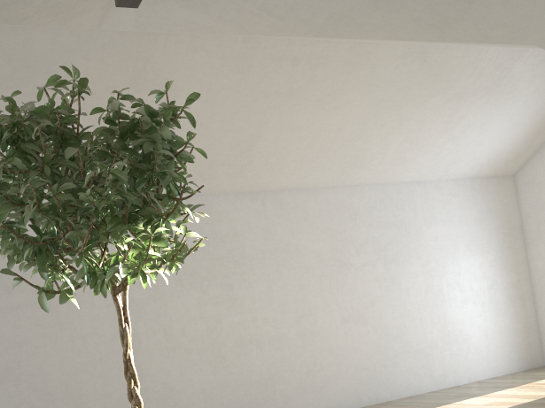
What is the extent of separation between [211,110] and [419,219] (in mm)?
3585

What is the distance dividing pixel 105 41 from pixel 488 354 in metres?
6.39

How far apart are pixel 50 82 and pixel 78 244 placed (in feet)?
2.02

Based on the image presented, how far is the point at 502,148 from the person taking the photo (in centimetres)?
1023

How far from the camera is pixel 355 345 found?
9.57 m

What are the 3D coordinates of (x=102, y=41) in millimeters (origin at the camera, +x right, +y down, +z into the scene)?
(-1342, -1289, 6821)

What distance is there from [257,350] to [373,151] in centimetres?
271

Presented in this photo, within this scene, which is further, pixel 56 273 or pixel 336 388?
pixel 336 388

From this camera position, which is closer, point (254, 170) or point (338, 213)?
point (254, 170)

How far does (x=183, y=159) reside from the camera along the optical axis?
102 inches

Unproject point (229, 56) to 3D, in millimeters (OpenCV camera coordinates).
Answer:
(-367, -1301, 7354)

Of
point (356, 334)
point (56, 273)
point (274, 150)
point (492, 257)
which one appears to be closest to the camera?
point (56, 273)

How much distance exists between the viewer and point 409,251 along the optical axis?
33.2 ft

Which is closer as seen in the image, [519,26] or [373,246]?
[519,26]

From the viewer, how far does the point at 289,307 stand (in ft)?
30.7

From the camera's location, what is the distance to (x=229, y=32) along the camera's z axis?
6216 millimetres

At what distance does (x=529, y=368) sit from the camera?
34.5ft

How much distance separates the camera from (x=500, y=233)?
10.7 metres

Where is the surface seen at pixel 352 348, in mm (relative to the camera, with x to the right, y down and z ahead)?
(965, 1769, 9548)

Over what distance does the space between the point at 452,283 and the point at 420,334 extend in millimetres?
862

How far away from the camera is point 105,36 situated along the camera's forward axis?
22.3 feet

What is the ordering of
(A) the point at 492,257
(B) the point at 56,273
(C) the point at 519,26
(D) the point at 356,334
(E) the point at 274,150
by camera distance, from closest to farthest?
(B) the point at 56,273, (C) the point at 519,26, (E) the point at 274,150, (D) the point at 356,334, (A) the point at 492,257

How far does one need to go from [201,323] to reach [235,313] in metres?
0.41
